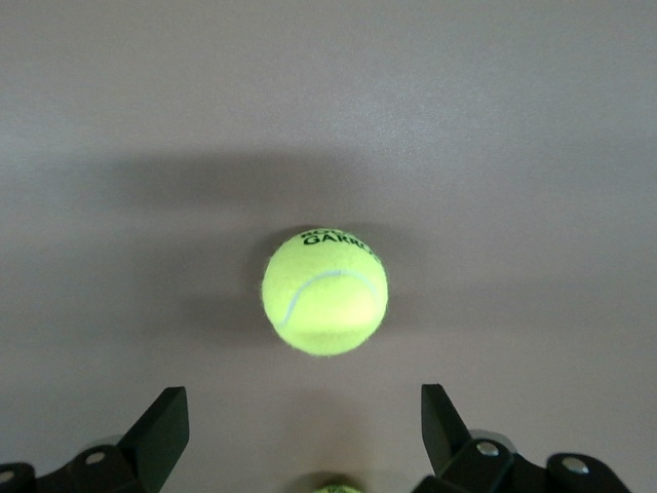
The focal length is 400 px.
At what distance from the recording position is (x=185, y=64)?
0.717 ft

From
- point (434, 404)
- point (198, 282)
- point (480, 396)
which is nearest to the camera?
point (434, 404)

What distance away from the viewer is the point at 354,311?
0.639 ft

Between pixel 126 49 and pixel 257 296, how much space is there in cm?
15.8

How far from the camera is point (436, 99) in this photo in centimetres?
22.5

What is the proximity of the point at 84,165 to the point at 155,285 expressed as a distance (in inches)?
3.18

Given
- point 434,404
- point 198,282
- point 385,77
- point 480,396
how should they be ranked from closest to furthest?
point 434,404 → point 385,77 → point 198,282 → point 480,396

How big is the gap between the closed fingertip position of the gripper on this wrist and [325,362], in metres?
0.100

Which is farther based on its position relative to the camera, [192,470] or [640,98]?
[192,470]

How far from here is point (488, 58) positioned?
22.0 cm

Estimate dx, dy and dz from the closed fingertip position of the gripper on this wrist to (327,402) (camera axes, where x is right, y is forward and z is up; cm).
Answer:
(0.9, 10.6, -4.5)

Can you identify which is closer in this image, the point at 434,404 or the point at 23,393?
the point at 434,404

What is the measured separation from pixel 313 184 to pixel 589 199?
16.8 centimetres

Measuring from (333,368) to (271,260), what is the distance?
96 millimetres

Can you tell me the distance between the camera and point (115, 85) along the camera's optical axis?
0.220 metres

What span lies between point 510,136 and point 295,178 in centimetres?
12.8

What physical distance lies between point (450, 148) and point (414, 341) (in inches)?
4.86

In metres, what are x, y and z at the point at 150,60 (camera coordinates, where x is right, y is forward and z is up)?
(-0.100, 0.218, 0.104)

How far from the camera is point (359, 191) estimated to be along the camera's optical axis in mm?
237

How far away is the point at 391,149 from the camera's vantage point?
0.758 feet

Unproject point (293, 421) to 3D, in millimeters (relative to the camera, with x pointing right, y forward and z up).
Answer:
(-26, 272, -119)

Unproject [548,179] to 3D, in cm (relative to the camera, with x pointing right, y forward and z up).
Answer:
(13.0, 23.6, 4.1)

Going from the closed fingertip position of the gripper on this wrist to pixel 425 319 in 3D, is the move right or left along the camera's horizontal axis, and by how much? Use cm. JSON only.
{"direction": "right", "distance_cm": 7.2}

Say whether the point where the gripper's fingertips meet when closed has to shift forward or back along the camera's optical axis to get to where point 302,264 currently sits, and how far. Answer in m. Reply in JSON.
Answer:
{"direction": "forward", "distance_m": 0.032}

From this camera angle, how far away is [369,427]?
275 millimetres

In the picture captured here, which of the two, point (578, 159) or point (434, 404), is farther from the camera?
point (578, 159)

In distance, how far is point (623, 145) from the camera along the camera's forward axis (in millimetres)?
232
